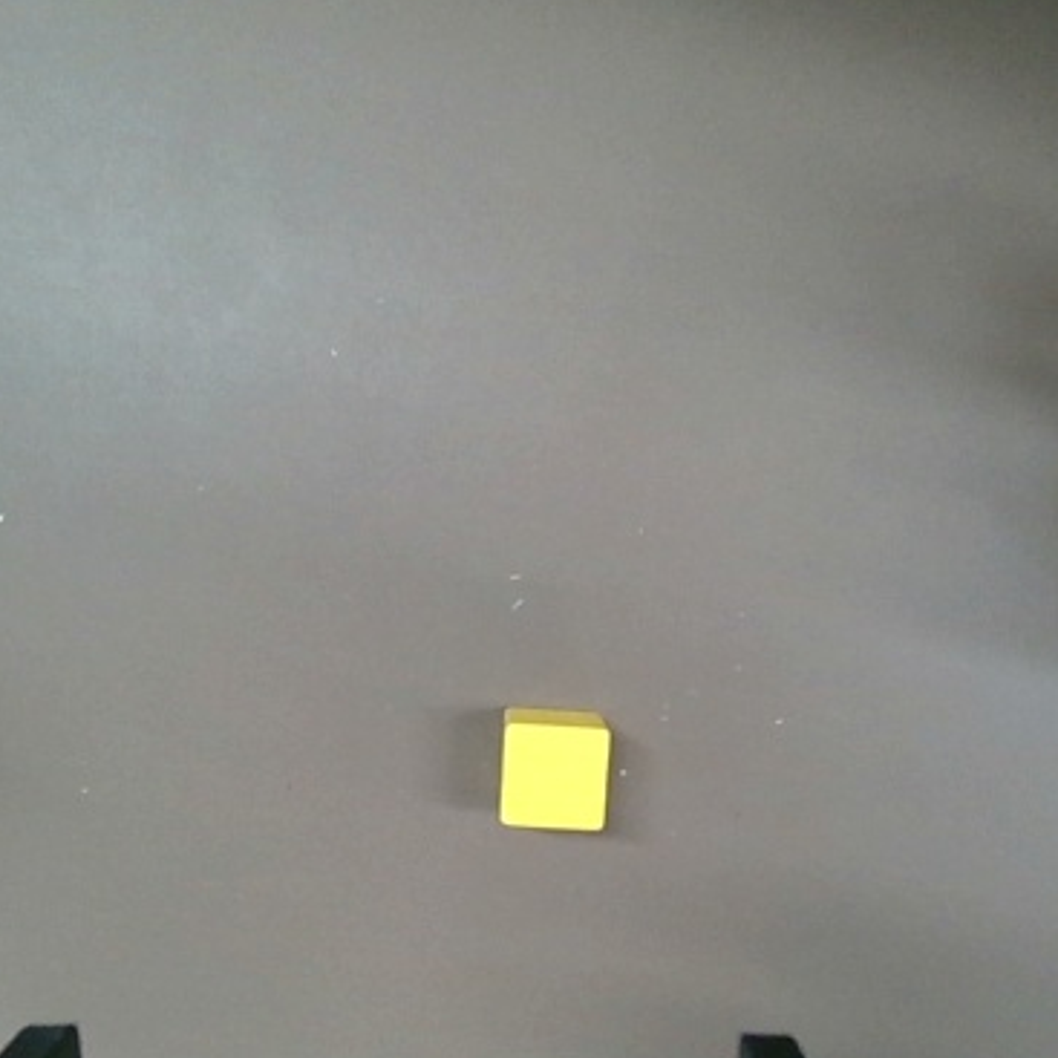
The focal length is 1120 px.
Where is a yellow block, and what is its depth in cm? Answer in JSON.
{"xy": [554, 765], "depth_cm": 53.1}
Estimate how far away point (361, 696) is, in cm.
57.6
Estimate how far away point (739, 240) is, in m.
0.543
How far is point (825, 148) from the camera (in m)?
0.537
